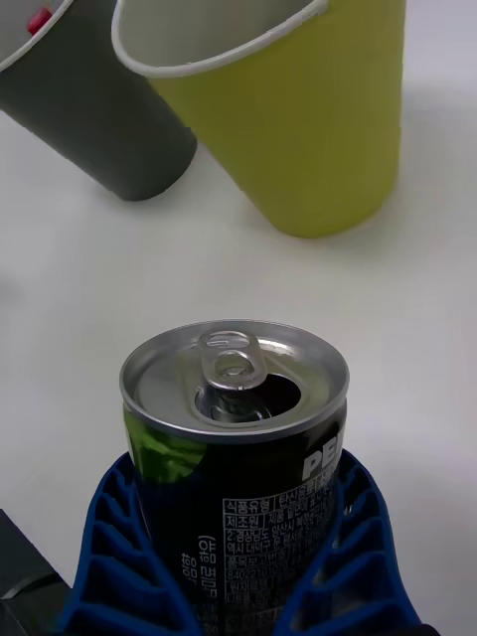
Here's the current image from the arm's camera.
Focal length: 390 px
Which has the lower depth value, the spot at (433, 284) or the spot at (258, 259)?
spot at (433, 284)
distance camera the spot at (175, 32)
[mm] Digits only.
335
Of the two, the spot at (136, 172) and the spot at (154, 56), which is closest to the camera?
spot at (154, 56)
